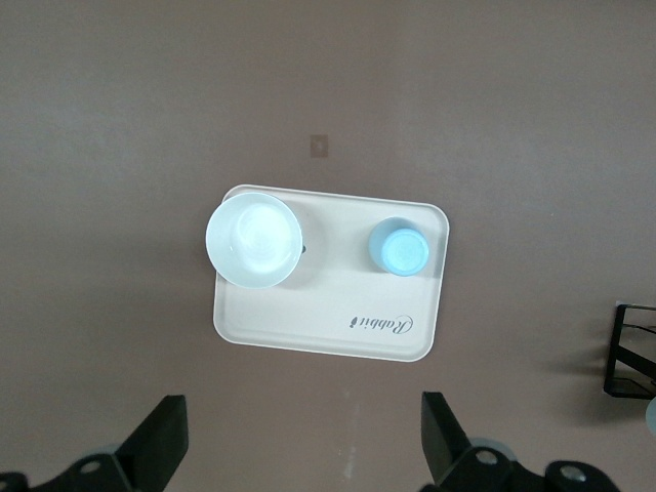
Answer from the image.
The spot at (569, 259) is how far from the camera? 0.539 m
Depth estimate for the spot at (301, 36), please. 0.508 m
How far off is the spot at (178, 139) from whoever took this picture? 0.527 m
Let me know the depth of the spot at (13, 139). 0.531 m
Give the depth of the spot at (124, 204) relative to the camera. 0.539 m
I need the actual distance from the spot at (569, 259) to the spot at (13, 139), not the on-screen one. 0.770 m
